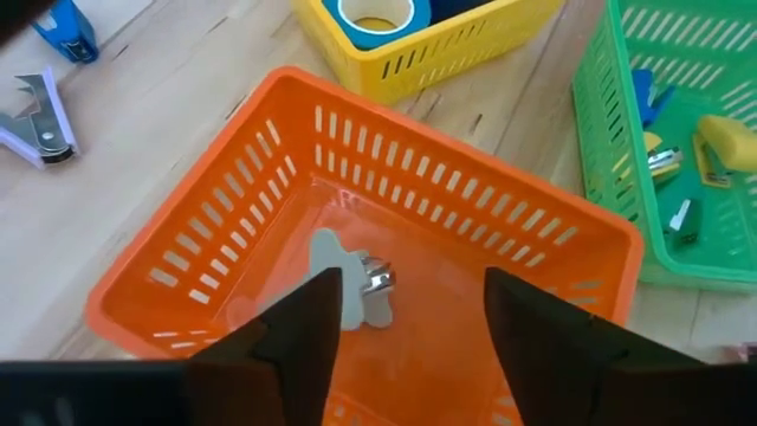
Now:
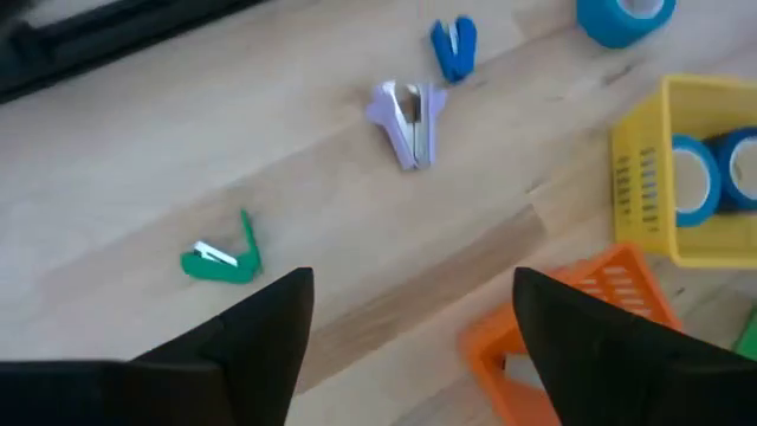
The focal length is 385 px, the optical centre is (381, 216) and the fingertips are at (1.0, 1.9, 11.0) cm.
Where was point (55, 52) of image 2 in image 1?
out of view
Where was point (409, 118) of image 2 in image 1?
[28, 112]
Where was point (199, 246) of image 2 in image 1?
out of view
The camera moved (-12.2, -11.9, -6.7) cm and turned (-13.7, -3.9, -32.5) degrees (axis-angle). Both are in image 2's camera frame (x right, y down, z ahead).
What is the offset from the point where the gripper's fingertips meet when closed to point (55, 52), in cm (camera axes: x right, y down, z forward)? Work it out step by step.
Same point in image 1: out of view, so can't triangulate
Depth ≈ 20.3 cm
Right of the camera ≈ -17.5 cm
Down from the camera ≈ -8.8 cm
Offset = (right, down, depth) - fingertips = (-17.5, -8.8, 20.3) - (1.0, 1.9, 11.0) = (-18.5, -10.7, 9.3) cm
Between the fingers? no
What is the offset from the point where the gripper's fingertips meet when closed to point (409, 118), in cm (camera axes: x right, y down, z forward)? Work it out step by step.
Same point in image 1: (28, 112)
Lens distortion: small
With the camera's turn undone = (28, 112) rotated by (13.7, 3.9, 32.5) degrees = (167, -177)
Parallax in y = -177 - 118 = -295 px
Pixels from centre = -177 - 216 = -393 px
Depth = (focal length · move down - pixels from centre · move ahead) / parallax = (385 · (-11.9) - (-393) · (-6.7)) / (-295) = (-4581.5 - 2633.1) / (-295) = -7214.6 / (-295) = 24.5 cm
Right of the camera = (x - centre x) · depth / focal length = (409 - 381) · 24.5 / 385 = 1.8 cm
Down from the camera = (y - centre y) · depth / focal length = (118 - 216) · 24.5 / 385 = -6.2 cm
Offset = (right, down, depth) - fingertips = (1.8, -6.2, 24.5) - (1.0, 1.9, 11.0) = (0.8, -8.1, 13.5) cm
Between the fingers? no
